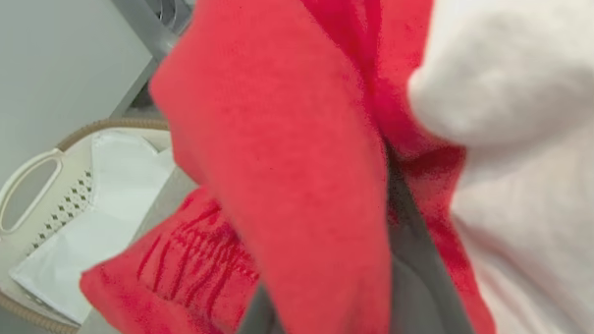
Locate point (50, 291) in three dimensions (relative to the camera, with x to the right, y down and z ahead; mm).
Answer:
(-252, 128, 519)

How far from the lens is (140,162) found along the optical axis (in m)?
0.60

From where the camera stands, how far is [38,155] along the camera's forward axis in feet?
1.99

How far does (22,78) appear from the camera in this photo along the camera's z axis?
0.57 m

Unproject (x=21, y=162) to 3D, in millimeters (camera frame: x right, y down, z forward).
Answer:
(-325, -6, 593)

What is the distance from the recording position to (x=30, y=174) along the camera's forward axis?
0.60 meters

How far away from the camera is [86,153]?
0.63 metres

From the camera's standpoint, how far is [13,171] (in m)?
0.59

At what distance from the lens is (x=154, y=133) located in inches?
23.16

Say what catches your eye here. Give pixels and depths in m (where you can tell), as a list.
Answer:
- garment [301,100]
- cream laundry basket [46,217]: 0.587 m

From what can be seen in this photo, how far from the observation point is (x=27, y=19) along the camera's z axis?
56.5cm
